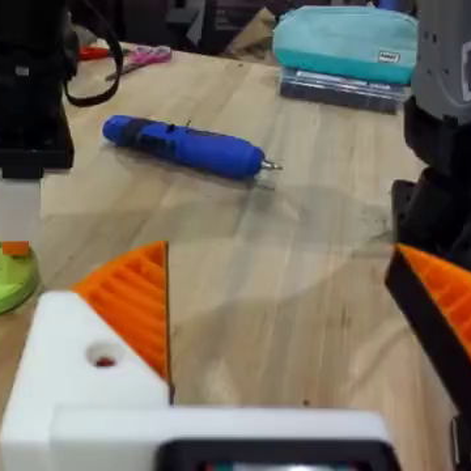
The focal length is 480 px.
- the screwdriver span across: 0.04 m
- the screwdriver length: 0.23 m
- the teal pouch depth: 0.74 m
